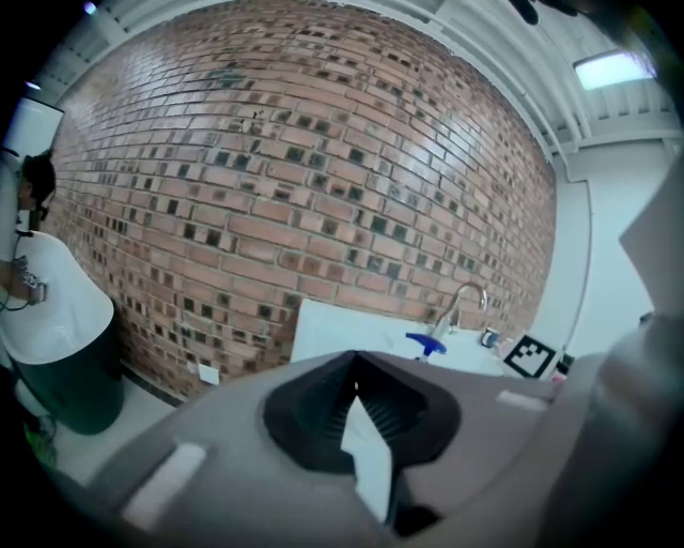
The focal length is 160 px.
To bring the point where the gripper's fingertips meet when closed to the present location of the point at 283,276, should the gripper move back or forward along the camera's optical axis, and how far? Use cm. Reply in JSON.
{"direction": "forward", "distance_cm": 34.3}

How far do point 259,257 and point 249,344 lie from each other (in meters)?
0.30

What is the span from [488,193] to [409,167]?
17.15 inches

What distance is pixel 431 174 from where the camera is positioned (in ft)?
1.56

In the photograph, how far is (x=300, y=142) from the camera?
0.38 m

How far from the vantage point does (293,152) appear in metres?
0.39

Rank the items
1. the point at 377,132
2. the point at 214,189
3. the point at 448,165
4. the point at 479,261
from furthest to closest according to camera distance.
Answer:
1. the point at 479,261
2. the point at 448,165
3. the point at 377,132
4. the point at 214,189

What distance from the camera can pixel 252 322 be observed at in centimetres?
45.9

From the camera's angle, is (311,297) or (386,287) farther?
(386,287)

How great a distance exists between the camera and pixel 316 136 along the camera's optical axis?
38.8cm

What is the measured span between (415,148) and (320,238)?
1.478ft

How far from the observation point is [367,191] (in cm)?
45.0

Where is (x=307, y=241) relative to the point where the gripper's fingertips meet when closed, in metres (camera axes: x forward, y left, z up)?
(0.337, 0.123, 0.143)

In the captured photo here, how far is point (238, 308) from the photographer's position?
442 millimetres

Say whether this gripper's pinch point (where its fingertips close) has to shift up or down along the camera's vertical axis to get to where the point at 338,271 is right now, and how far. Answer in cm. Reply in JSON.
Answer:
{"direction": "up", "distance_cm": 5.8}

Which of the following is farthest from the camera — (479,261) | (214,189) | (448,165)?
(479,261)

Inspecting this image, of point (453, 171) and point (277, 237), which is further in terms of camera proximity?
point (453, 171)

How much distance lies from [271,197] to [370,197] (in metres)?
0.28

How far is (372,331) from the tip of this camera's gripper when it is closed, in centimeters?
39.9

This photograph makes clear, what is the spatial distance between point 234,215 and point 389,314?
583 mm

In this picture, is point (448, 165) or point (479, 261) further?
point (479, 261)

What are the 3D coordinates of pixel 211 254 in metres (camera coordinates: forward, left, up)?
(0.395, 0.408, 0.055)

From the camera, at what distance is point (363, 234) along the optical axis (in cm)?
47.5

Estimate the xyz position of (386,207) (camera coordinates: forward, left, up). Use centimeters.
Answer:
(47.0, -11.9, 20.3)

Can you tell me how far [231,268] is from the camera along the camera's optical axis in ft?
1.36

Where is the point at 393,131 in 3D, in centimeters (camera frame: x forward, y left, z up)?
(42.2, -15.3, 47.1)

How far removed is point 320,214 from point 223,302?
0.40 metres
